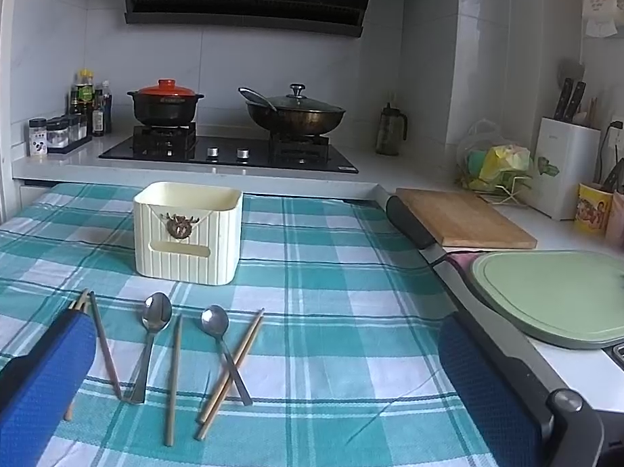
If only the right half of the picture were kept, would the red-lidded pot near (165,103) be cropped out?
yes
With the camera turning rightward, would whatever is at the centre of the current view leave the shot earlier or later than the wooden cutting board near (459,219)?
earlier
